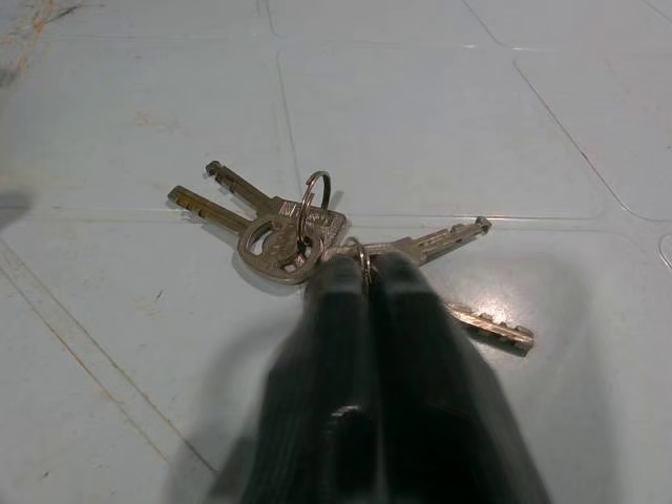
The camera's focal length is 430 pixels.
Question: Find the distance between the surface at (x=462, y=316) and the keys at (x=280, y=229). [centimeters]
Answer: 5.4 cm

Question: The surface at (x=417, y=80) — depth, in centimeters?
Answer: 17.6 cm

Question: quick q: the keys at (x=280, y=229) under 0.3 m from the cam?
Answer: Yes

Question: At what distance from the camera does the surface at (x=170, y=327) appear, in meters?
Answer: 0.103 m

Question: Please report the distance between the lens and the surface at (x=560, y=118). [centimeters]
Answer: 16.5 cm

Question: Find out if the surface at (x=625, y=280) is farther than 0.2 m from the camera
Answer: No

